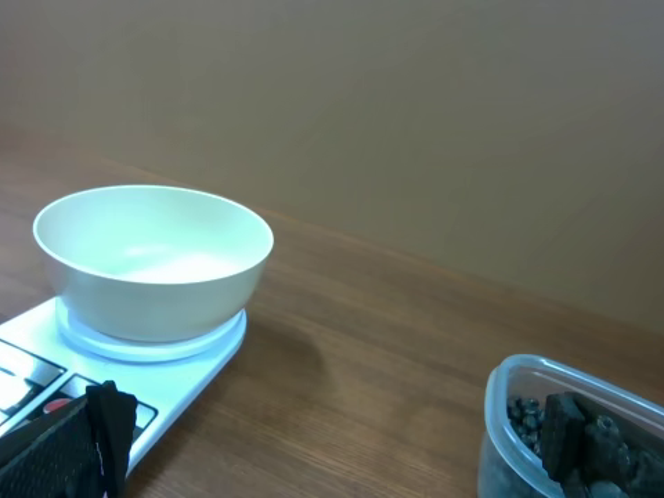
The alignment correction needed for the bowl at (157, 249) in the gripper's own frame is 0.166m to the left and 0.098m down.
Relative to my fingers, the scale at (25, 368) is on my left.
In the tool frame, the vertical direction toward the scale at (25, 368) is down.
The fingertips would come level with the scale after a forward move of 0.161m.
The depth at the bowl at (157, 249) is 0.403m.
